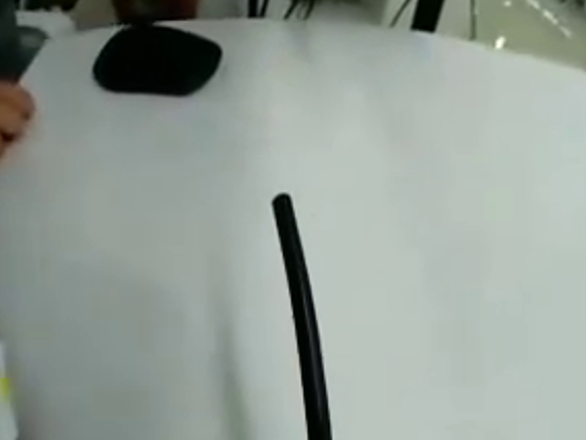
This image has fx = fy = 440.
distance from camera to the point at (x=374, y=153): 27.7 cm
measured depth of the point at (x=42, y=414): 15.7 cm
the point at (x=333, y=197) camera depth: 24.9 cm
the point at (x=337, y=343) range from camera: 19.3 cm
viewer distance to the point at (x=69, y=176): 24.4 cm
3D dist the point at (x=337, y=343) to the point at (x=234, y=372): 4.9 cm
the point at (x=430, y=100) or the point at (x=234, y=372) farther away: The point at (x=430, y=100)
